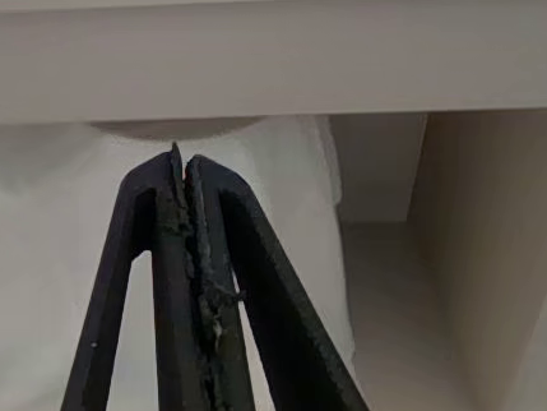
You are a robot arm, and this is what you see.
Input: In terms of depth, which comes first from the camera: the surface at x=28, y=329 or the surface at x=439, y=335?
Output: the surface at x=28, y=329
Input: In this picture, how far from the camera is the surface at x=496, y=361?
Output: about 85.5 centimeters
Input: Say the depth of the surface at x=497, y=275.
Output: about 85.0 centimeters
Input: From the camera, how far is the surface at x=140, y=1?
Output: about 51.9 centimeters
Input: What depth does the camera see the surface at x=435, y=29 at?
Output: about 56.9 centimeters
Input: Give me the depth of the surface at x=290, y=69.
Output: about 57.2 centimeters
